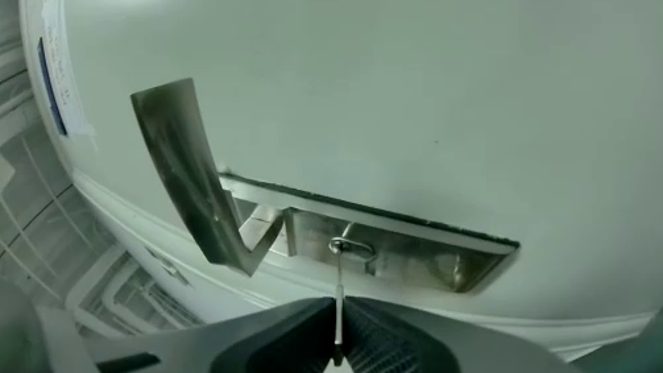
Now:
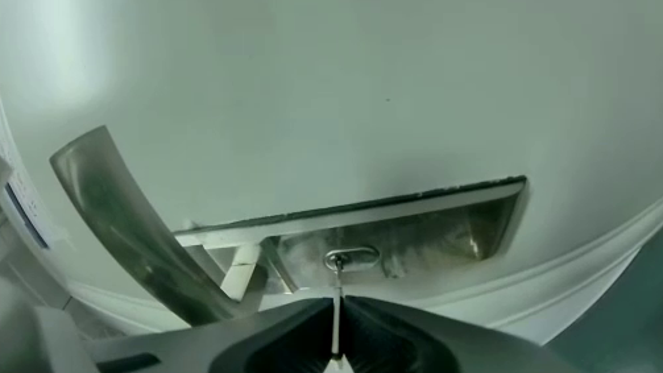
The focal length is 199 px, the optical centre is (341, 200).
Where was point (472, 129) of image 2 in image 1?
[492, 190]
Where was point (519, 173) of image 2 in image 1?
[515, 239]
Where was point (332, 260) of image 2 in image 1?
[336, 244]
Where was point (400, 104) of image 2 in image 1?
[442, 147]
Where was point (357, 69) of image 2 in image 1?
[421, 105]
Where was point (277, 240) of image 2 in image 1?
[296, 212]
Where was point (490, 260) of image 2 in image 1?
[463, 295]
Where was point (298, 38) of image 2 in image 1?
[381, 58]
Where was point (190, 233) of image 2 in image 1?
[222, 177]
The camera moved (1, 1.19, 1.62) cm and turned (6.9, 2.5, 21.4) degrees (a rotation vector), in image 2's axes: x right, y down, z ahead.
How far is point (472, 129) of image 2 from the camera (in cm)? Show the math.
In image 1: (492, 190)
Lens distortion: too large to triangulate
Estimated depth ≈ 9.0 cm
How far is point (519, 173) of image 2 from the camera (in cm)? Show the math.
In image 1: (515, 239)
Lens distortion: too large to triangulate
Estimated depth ≈ 10.2 cm
